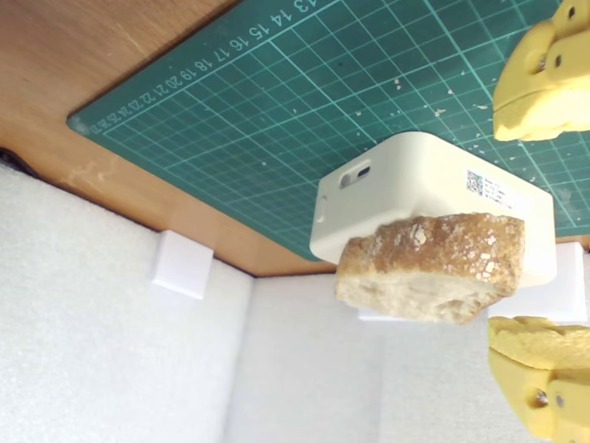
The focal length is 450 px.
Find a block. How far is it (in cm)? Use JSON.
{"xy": [420, 178], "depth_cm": 27.0}
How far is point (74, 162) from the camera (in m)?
0.432
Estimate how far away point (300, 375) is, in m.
0.550
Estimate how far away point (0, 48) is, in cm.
30.1
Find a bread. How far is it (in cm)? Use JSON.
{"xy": [429, 264], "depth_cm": 23.6}
